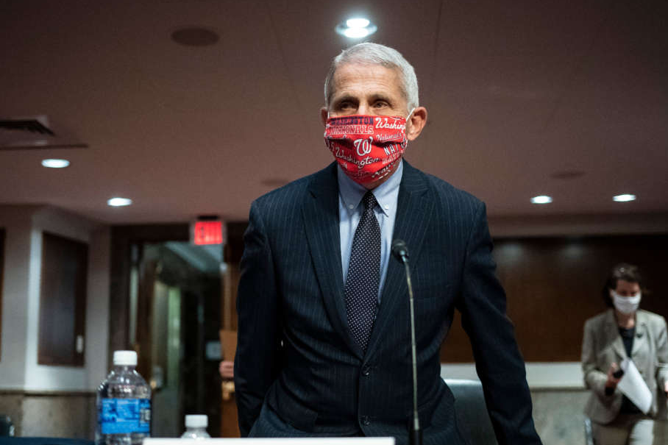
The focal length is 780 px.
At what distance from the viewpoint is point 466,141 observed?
18.9 feet

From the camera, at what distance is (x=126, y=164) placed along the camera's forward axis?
6.23 meters

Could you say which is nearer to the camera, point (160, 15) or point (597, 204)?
point (160, 15)

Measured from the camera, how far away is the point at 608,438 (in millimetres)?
4746

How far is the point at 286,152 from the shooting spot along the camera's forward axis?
6.02 meters

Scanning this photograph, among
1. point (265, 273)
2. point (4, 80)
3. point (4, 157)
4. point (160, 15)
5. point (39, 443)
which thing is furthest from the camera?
point (4, 157)

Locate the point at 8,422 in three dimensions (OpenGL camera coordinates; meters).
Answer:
(-1.87, -1.15, -4.44)

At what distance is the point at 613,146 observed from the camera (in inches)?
234

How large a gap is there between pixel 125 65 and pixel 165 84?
33cm

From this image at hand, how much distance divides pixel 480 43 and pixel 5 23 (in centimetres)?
234

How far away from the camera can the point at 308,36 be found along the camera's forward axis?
396 cm

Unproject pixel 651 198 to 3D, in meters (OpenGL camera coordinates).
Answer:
(3.09, 0.23, -7.70)

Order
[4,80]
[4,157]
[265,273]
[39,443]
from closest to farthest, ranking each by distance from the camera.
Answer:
1. [39,443]
2. [265,273]
3. [4,80]
4. [4,157]

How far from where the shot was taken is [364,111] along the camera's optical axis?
1.57 metres

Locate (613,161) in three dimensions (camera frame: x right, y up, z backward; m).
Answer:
(2.24, 0.49, -6.34)

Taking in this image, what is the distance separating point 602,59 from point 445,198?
3088 mm

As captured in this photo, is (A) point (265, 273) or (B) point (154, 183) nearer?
(A) point (265, 273)

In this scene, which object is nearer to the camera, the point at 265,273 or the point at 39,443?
the point at 39,443

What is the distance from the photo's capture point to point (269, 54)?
13.7 feet

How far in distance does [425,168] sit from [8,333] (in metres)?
4.35

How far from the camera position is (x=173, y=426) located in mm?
9828

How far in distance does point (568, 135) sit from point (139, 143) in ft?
10.1

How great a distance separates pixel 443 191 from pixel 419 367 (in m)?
0.38
